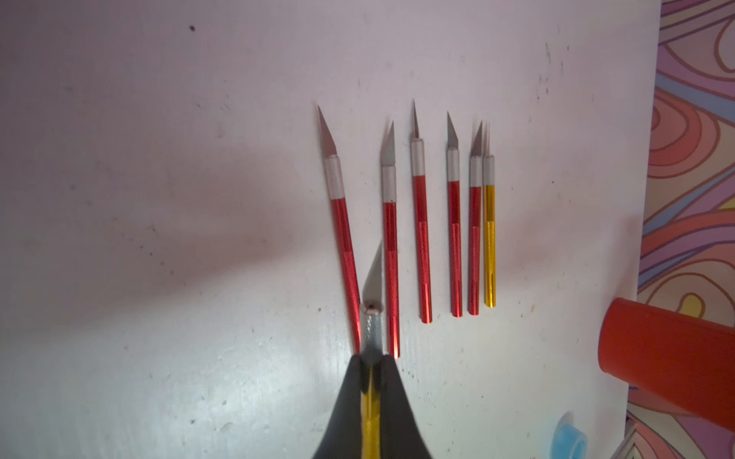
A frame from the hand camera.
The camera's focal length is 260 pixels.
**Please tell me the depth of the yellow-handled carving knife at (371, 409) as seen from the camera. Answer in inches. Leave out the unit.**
3.6

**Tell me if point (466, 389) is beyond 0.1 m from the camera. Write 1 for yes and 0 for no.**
1

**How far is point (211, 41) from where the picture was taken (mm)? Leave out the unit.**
107

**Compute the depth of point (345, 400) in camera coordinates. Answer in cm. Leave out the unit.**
7.1

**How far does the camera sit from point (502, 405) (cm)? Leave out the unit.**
24.3

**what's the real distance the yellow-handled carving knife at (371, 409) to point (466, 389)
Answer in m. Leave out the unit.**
0.159

